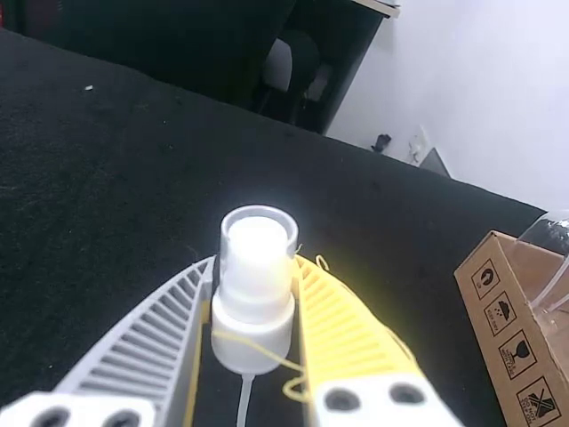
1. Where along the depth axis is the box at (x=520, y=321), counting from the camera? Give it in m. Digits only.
0.25
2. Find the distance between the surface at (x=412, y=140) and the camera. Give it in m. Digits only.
1.53
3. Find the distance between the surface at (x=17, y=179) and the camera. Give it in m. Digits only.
0.26
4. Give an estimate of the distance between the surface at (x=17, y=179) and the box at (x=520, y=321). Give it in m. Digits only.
0.33
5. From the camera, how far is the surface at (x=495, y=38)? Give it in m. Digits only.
1.15
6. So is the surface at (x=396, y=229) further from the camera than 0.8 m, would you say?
no
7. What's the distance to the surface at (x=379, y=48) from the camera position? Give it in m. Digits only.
1.46
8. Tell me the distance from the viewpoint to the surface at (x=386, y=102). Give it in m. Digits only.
1.58
